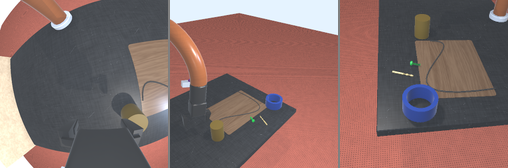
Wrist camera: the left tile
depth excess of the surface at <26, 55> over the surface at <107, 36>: 120 mm
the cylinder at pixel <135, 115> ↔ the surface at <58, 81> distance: 256 mm
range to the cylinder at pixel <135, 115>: 148 mm
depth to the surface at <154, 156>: 679 mm
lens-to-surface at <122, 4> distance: 195 mm
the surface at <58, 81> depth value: 291 mm
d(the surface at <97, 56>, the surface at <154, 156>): 1802 mm
